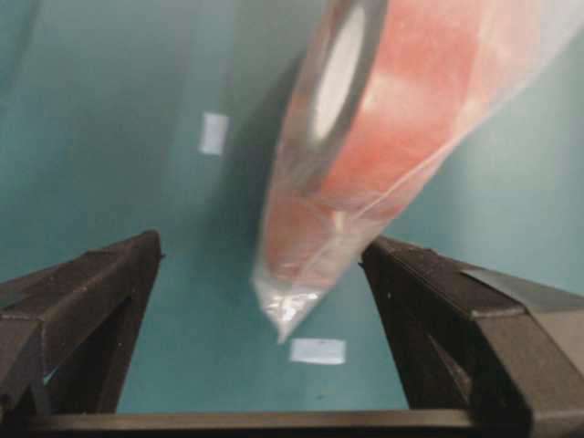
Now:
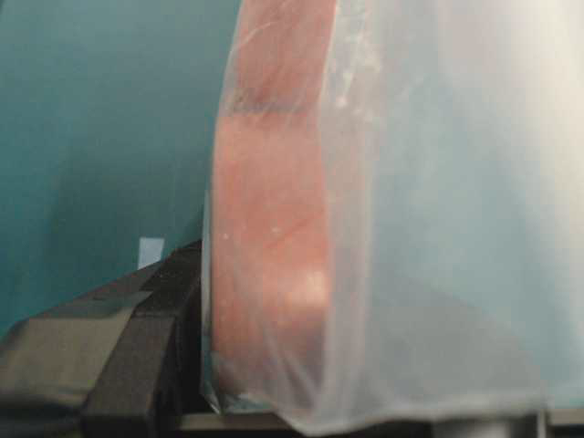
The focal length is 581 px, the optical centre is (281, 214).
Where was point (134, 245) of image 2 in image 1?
[199, 118]
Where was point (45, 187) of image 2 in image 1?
[115, 63]
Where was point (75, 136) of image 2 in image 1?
[143, 18]
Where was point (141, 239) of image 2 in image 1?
[206, 113]
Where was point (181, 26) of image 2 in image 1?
out of view
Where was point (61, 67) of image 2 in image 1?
out of view
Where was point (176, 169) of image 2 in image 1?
[238, 54]
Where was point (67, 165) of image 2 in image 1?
[136, 44]
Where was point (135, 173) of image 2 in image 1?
[199, 55]
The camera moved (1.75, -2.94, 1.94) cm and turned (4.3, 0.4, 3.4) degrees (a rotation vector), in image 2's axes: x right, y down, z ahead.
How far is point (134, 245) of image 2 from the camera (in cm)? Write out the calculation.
Match in image 1: (199, 118)
Lens distortion: small
Without the rotation = (199, 118) rotated by (-4.3, -0.4, -3.4) degrees = (191, 167)
Parallax in y = 167 - 245 = -78 px
Pixels from centre = 167 - 214 = -47 px
Depth = (focal length * move down - pixels from centre * move ahead) / parallax = (581 * (-2.94) - (-47) * 1.94) / (-78) = (-1708.14 - (-91.18)) / (-78) = -1616.96 / (-78) = 20.7 cm
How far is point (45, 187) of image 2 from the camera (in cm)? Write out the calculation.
Match in image 1: (115, 63)
Lens distortion: small
Without the rotation = (115, 63) rotated by (-4.3, -0.4, -3.4) degrees = (106, 118)
Parallax in y = 118 - 187 = -69 px
Pixels from centre = 118 - 214 = -96 px
Depth = (focal length * move down - pixels from centre * move ahead) / parallax = (581 * (-2.94) - (-96) * 1.94) / (-69) = (-1708.14 - (-186.24)) / (-69) = -1521.9 / (-69) = 22.1 cm
